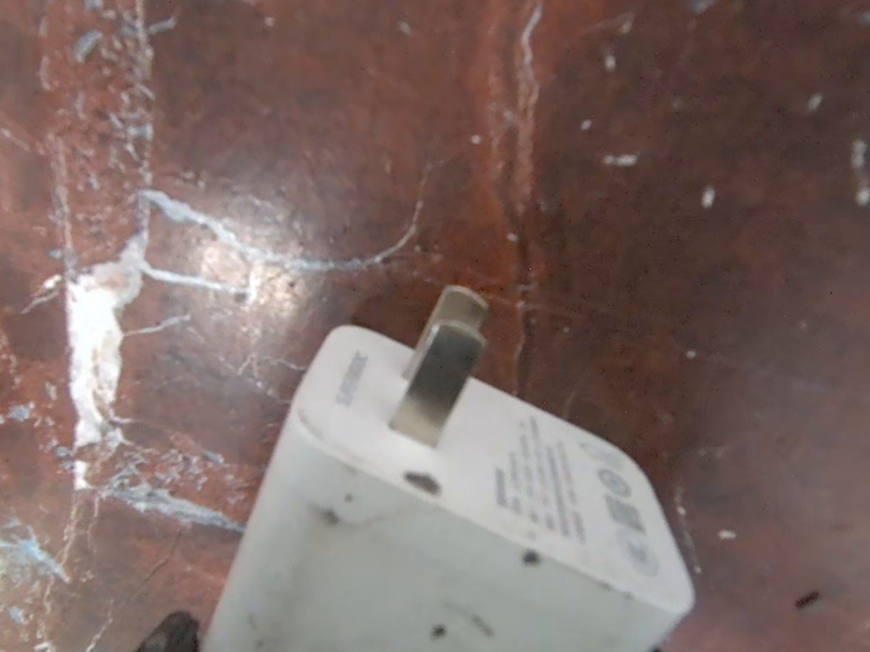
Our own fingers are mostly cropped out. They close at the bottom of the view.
hand lateral shift for the white plug @ column 455, row 583 (centimetres)	right: 0.9
the white plug @ column 455, row 583 above/below tool axis (wrist cam) (centimetres)	up: 3.2
